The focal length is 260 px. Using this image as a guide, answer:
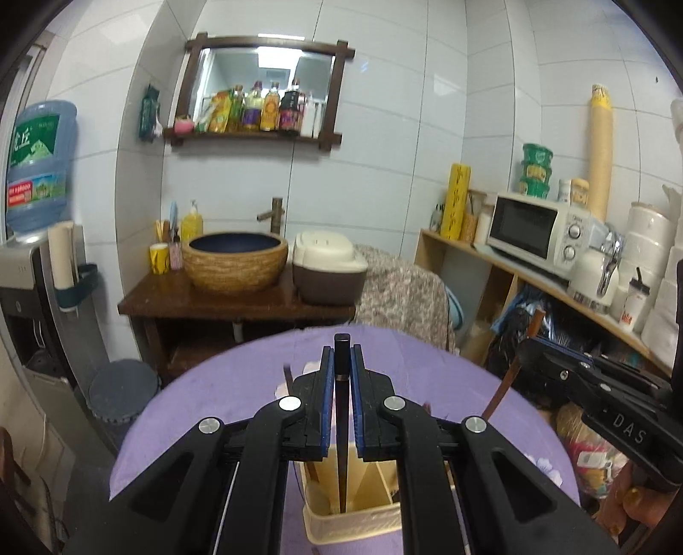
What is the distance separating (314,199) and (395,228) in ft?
1.42

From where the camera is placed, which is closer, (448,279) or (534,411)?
(534,411)

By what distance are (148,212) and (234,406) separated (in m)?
0.88

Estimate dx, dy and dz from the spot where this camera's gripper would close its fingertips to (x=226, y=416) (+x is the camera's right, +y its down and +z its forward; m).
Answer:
(-0.188, 0.176, 0.230)

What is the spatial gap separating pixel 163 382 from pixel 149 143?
0.90 meters

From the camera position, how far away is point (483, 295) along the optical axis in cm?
109.0

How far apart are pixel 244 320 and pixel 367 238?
0.69 metres

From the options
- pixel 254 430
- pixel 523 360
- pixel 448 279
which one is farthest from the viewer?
pixel 448 279

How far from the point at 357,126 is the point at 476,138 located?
63.5cm

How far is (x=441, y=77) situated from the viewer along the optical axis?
1001mm

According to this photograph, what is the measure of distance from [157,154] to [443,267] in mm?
1545

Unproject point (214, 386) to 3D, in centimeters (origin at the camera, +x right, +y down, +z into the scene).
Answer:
(-23.4, 18.2, 41.4)

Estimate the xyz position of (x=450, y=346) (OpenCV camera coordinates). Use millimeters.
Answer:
(459, 250, 1023)

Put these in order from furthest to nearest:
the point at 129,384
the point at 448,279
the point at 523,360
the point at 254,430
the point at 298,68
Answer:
1. the point at 448,279
2. the point at 298,68
3. the point at 129,384
4. the point at 523,360
5. the point at 254,430

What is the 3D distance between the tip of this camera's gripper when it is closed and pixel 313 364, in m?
0.42

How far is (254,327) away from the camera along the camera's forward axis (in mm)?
1011

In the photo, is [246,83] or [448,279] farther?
[448,279]

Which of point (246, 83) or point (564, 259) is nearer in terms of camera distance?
point (564, 259)

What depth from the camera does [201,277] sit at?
2.359 feet

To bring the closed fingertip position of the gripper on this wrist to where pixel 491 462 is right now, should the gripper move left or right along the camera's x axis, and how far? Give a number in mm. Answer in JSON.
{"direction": "right", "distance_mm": 37}

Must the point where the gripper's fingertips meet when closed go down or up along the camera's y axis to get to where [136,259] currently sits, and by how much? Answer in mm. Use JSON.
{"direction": "up", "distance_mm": 135}

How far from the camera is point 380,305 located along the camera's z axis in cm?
85.5

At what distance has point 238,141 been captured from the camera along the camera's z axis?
0.92 m

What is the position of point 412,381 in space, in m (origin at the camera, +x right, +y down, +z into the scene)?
(0.144, 0.195, 0.503)

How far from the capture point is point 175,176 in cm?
89.3

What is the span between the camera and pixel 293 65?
2.752 ft

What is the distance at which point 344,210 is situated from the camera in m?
1.18
